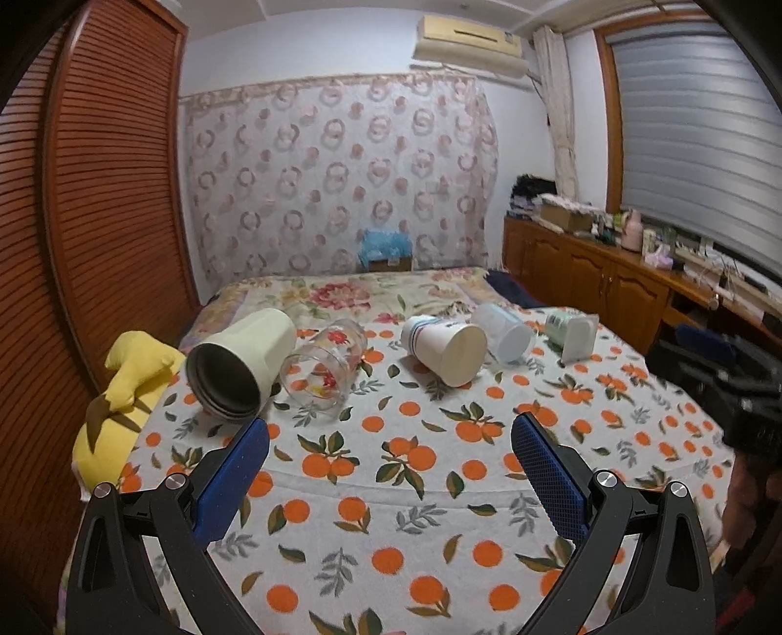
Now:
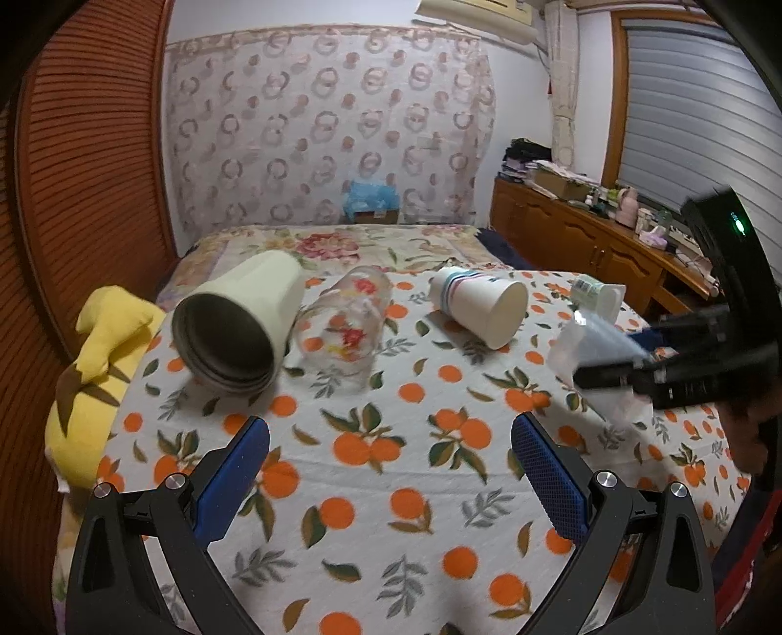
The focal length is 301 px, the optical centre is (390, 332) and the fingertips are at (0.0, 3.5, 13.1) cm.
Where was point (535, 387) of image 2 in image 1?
[489, 419]
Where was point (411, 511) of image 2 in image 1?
[353, 515]
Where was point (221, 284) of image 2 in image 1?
[222, 336]
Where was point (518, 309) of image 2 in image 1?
[478, 350]
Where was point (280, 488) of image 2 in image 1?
[258, 490]
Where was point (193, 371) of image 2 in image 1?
[202, 404]
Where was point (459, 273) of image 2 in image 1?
[424, 321]
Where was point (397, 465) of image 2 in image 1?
[349, 479]
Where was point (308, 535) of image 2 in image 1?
[272, 525]
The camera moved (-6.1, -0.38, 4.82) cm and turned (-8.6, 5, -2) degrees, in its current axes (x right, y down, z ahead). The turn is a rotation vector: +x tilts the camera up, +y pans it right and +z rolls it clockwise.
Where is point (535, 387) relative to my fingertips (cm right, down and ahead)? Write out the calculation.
Same point in image 1: (489, 419)
Lens distortion: too large to triangulate
Estimated depth: about 24.6 cm
Right of the camera: about 13.1 cm
Down from the camera: about 5.0 cm
Offset = (right, down, depth) - fingertips = (13.1, 5.0, 24.6) - (0.0, 3.5, 13.1) = (13.1, 1.5, 11.5) cm
Between the fingers? no
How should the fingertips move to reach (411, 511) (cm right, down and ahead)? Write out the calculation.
Same point in image 1: (353, 515)
Lens distortion: too large to triangulate
Estimated depth: about 15.6 cm
Right of the camera: about 1.2 cm
Down from the camera: about 10.7 cm
Offset = (right, down, depth) - fingertips = (1.2, 10.7, 15.6) - (0.0, 3.5, 13.1) = (1.2, 7.2, 2.5) cm
Between the fingers? no
